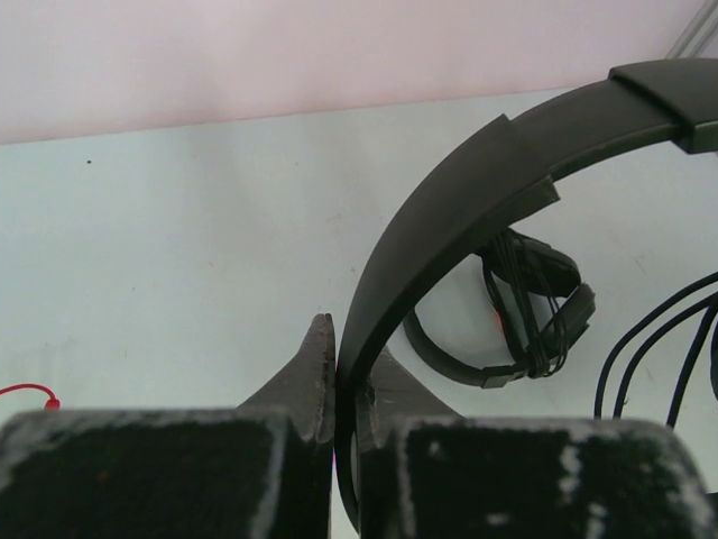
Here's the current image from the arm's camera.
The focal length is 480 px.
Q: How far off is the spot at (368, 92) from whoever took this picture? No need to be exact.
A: 64 centimeters.
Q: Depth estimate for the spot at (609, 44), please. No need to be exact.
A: 70 centimeters.
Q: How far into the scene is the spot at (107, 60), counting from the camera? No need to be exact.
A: 50 centimeters.
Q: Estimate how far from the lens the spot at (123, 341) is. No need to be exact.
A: 43 centimeters.
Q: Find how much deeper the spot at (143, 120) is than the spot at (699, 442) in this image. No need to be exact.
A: 12 centimeters.
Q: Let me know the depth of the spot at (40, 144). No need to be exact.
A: 54 centimeters.
